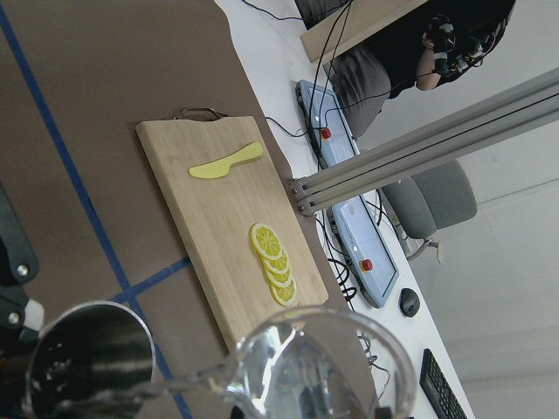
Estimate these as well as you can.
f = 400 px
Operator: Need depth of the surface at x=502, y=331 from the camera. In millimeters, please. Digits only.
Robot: 2525
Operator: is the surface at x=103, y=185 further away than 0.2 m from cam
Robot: Yes
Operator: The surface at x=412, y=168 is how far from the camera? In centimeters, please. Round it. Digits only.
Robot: 61
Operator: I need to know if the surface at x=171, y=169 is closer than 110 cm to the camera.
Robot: Yes
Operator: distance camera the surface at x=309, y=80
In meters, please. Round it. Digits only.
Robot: 1.23
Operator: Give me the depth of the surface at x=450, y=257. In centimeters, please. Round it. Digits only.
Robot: 255
